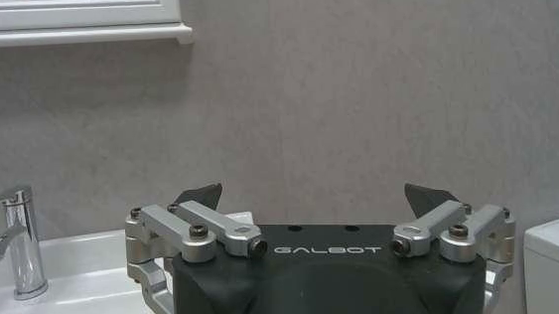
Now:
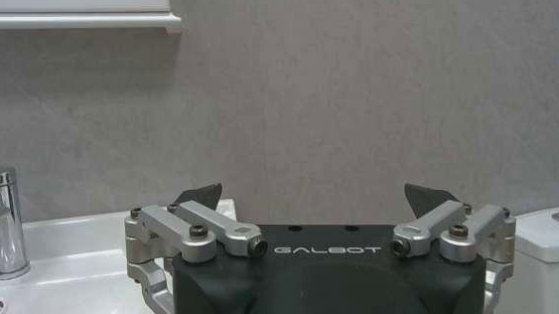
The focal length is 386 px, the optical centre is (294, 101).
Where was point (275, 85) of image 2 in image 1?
[291, 93]
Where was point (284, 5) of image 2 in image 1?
[297, 11]
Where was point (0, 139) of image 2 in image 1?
[17, 157]
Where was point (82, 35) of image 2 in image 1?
[95, 49]
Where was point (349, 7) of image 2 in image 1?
[363, 10]
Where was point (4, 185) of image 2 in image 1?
[20, 203]
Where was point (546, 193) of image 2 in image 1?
out of view
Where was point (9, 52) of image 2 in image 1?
[23, 69]
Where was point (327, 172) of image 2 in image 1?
[347, 181]
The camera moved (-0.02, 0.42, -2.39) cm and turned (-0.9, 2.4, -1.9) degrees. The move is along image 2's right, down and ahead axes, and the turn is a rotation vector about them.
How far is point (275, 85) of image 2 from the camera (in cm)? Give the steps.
In image 1: (291, 93)
Lens distortion: small
Corrected for the turn = (291, 93) rotated by (0.9, -2.4, 1.9) degrees = (275, 87)
Shift in y = 87 − 85 = 2 px, too small to triangulate
Depth ≈ 87.1 cm
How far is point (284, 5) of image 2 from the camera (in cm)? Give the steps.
In image 1: (297, 11)
Lens distortion: small
Corrected for the turn = (297, 11) rotated by (0.9, -2.4, 1.9) degrees = (284, 4)
Shift in y = 4 − 5 = -1 px, too small to triangulate
Depth ≈ 87.1 cm
